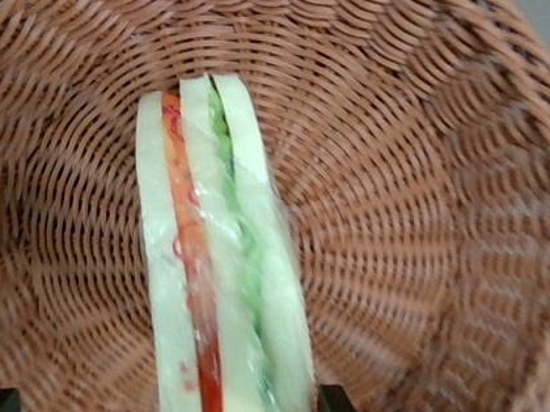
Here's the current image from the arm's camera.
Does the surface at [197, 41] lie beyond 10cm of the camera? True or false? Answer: true
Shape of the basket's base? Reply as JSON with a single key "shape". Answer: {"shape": "round"}
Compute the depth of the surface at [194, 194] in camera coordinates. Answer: 17.9cm
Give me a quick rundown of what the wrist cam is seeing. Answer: A wrapped sandwich with white bread and red/orange and green fillings is lying in a woven basket. Nothing else is in the basket, and dark gripper tips show at the bottom edge of the frame.
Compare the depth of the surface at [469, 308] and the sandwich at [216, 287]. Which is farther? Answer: the surface at [469, 308]
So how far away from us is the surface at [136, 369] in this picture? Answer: 26.5cm
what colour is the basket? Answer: Light brown
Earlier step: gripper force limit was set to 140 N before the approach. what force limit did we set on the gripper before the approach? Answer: 140 N
